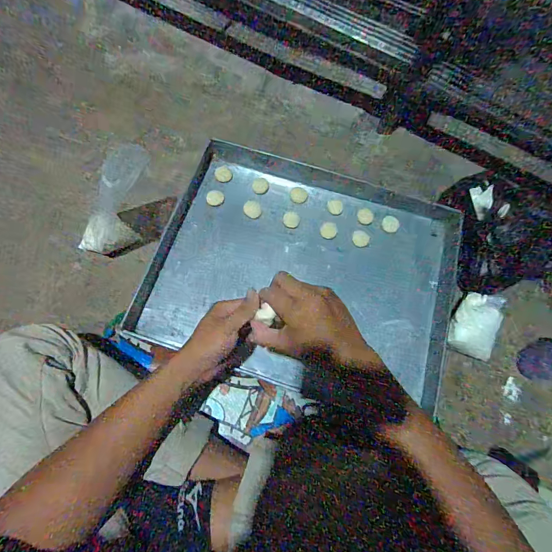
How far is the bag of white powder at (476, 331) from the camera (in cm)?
62.0
